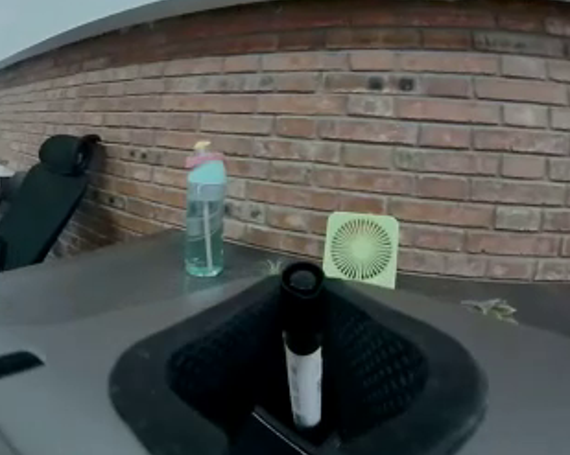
- The surface at column 246, row 6 is how far from the camera? No need to be exact.
- 63 centimetres.
- Distance from the surface at column 117, row 175 to the surface at column 218, row 183? No need to be exact.
- 64 centimetres.
- How distant is the surface at column 482, row 240 from the surface at column 238, row 233? No need to be exact.
- 62 centimetres.
